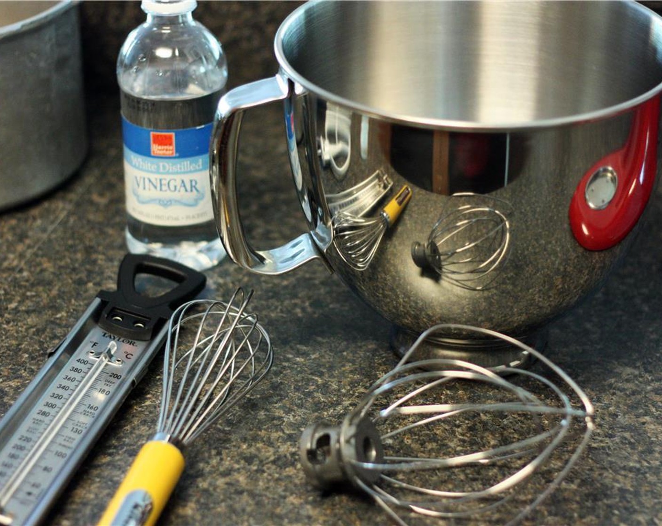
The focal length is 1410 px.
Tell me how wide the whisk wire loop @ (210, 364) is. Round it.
roughly 0.05 m
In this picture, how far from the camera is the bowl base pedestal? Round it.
roughly 0.78 m
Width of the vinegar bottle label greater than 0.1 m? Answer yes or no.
no
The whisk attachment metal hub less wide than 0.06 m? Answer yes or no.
yes
